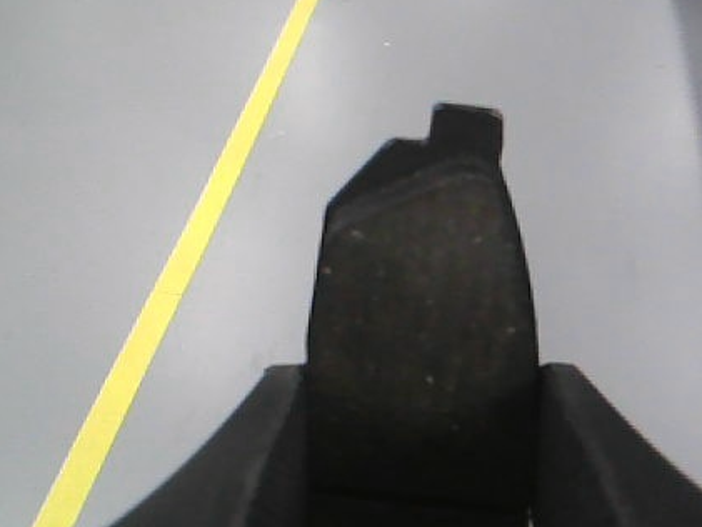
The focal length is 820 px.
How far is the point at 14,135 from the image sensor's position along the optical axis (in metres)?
1.820

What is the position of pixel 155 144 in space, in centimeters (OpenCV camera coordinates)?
(-41.3, -25.5, 178.8)

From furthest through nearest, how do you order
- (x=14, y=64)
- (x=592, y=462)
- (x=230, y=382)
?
(x=14, y=64)
(x=230, y=382)
(x=592, y=462)

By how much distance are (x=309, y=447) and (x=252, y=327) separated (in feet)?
4.303

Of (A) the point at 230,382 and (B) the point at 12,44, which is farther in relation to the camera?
(B) the point at 12,44

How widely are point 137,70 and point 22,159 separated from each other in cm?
37.3

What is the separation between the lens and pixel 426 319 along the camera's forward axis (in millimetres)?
117

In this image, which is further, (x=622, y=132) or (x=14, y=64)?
(x=14, y=64)

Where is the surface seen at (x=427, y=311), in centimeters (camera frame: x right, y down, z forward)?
(1.1, 0.7, 11.7)

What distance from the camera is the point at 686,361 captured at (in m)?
1.337

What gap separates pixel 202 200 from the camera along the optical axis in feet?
5.431

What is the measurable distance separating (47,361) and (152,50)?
95.6cm

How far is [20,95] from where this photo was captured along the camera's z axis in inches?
75.91

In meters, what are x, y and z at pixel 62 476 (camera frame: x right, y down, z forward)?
(-0.408, 0.302, 1.239)

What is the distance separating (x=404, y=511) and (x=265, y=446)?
0.031 m

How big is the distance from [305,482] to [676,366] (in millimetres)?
1335

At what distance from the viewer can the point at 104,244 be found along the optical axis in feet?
5.163

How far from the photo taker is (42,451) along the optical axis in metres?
1.271

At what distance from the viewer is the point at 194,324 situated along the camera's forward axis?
142.9 centimetres

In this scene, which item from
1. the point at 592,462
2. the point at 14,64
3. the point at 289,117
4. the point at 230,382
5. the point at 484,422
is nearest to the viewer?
the point at 592,462

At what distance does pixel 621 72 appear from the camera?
1959 mm

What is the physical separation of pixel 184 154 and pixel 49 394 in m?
0.612

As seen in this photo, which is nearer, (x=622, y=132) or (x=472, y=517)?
(x=472, y=517)
